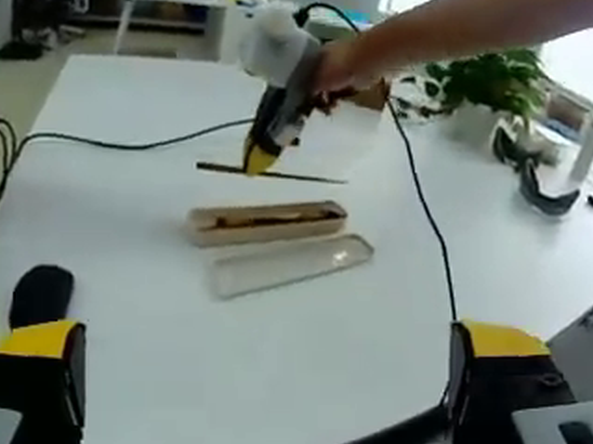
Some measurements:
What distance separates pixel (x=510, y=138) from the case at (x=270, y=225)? About 90.4 cm
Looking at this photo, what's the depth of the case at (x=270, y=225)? About 55.0 cm
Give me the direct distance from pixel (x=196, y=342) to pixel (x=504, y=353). About 34.4 cm
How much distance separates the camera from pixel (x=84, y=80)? About 86.1 cm
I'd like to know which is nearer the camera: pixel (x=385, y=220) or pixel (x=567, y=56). Pixel (x=385, y=220)
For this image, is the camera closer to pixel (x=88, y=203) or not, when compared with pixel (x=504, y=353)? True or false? False
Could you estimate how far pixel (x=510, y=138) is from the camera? About 107.0 cm
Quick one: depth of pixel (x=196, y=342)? About 38.6 cm
